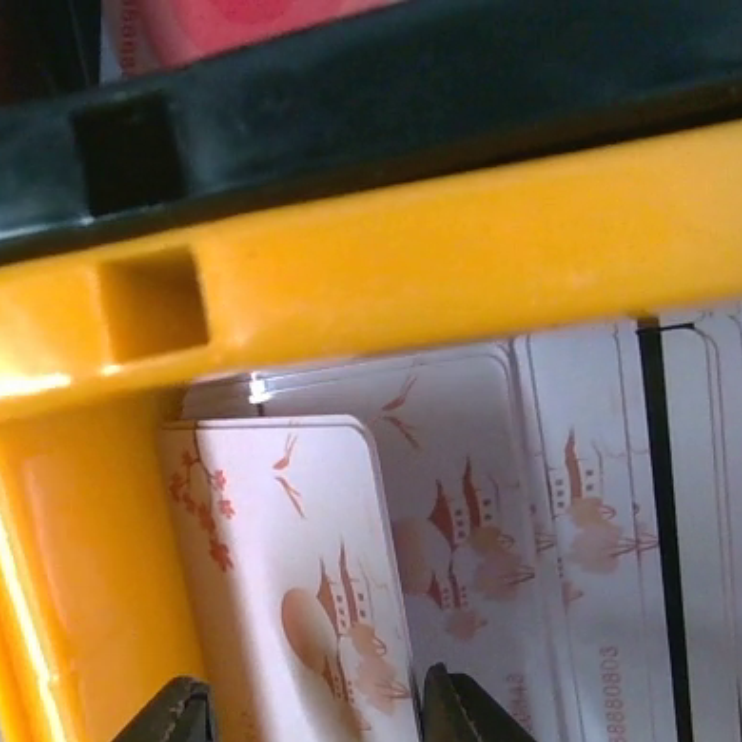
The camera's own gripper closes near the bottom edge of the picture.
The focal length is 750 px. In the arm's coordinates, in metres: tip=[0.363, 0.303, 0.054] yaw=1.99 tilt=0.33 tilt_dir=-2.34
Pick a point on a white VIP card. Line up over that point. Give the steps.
White VIP card: pixel (282, 522)
Spot straight below the gripper: (332, 668)
Error right in the image ≈ -0.007 m
Error up in the image ≈ 0.021 m
Image right, in the arm's axes = (cos(yaw), sin(yaw)) = (cos(1.99), sin(1.99)) = (-0.407, 0.913)
Image up, in the arm's axes = (-sin(yaw), cos(yaw)) = (-0.913, -0.407)
Move = error right × image right + error up × image up = -0.007 × (-0.407, 0.913) + 0.021 × (-0.913, -0.407) = (-0.016, -0.015) m
Target = tip + move = (0.363, 0.303) + (-0.016, -0.015) = (0.347, 0.288) m
Length of the move = √((-0.016)² + (-0.015)²) = 0.022 m
Already lined up (within 0.02 m)? 0.022 ≥ 0.02, so no
